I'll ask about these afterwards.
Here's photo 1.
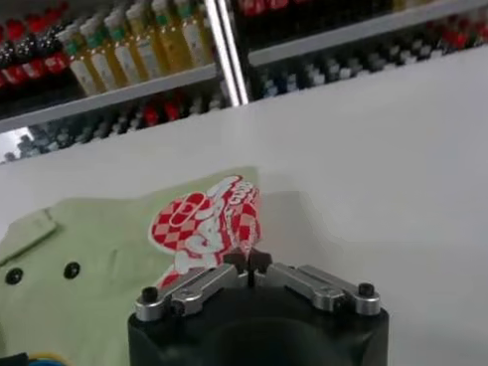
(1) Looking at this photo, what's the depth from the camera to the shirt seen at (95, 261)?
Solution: approximately 30.1 cm
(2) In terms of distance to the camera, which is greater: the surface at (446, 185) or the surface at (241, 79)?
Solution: the surface at (241, 79)
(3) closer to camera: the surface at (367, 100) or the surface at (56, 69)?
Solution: the surface at (367, 100)
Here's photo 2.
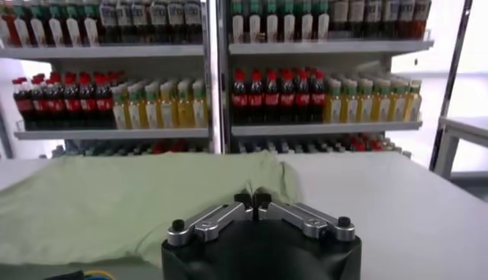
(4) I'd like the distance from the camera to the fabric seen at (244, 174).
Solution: approximately 52.9 cm
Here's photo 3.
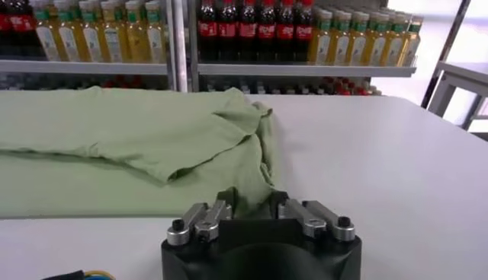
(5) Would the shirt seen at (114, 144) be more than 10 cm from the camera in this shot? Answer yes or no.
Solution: yes
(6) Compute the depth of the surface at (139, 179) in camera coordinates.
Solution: approximately 24.4 cm
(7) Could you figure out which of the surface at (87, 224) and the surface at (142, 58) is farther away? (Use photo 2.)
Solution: the surface at (142, 58)
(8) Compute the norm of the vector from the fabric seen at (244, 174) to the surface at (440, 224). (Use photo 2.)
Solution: approximately 33.6 cm
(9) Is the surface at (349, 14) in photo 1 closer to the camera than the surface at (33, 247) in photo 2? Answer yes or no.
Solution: no
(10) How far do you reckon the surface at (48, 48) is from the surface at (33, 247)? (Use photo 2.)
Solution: approximately 107.7 cm
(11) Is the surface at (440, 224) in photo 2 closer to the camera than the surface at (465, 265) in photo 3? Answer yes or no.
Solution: no
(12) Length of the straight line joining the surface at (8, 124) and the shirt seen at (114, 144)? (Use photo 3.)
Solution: approximately 16.2 cm
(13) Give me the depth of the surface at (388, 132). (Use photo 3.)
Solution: approximately 35.9 cm
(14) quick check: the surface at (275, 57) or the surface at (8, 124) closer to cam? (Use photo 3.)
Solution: the surface at (8, 124)
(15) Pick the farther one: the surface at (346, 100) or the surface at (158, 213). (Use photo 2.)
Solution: the surface at (346, 100)
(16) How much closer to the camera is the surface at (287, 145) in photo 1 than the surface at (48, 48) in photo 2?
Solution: 67.9 cm
